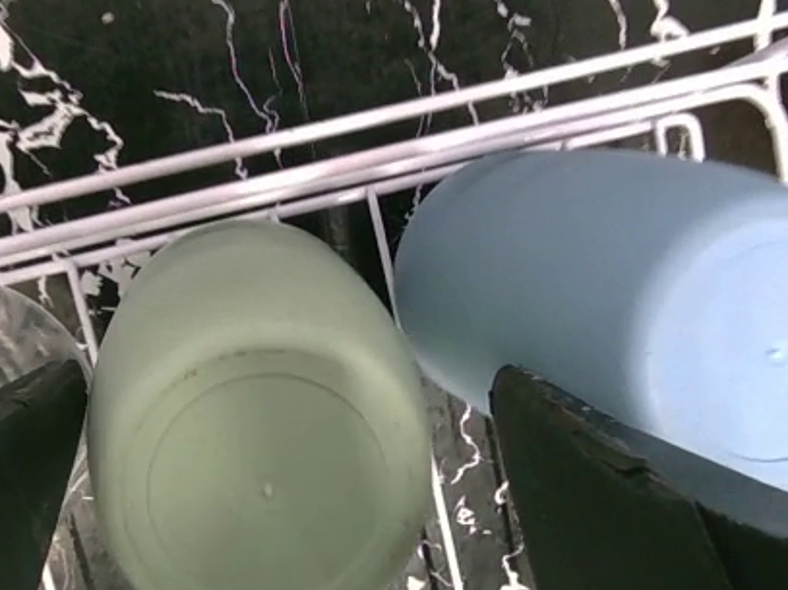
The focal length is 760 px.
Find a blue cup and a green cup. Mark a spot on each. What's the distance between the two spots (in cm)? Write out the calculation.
Blue cup: at (661, 314), depth ≈ 11.9 cm
Green cup: at (264, 478), depth ≈ 11.4 cm
Gap across the image ≈ 6.7 cm
Depth gap = 11.9 - 11.4 = 0.5 cm
Distance = sqrt(gap across the image^2 + depth gap^2) = sqrt(6.7^2 + 0.5^2) = 6.7 cm
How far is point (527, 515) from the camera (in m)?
0.127
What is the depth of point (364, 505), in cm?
11.6
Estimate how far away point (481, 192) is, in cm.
18.2
